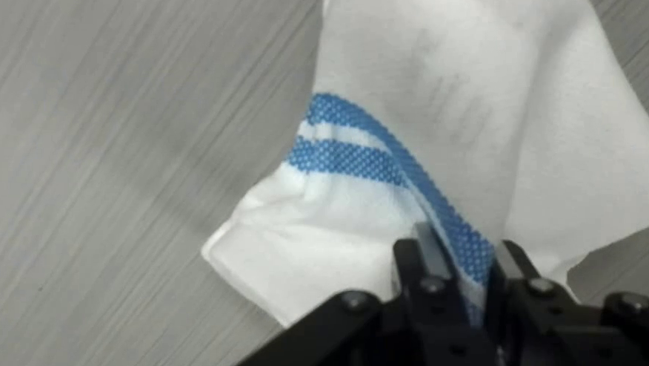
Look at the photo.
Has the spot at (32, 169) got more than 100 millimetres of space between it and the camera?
yes
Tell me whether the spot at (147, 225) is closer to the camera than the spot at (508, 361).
no
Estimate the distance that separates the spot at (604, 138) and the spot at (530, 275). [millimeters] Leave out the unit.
62
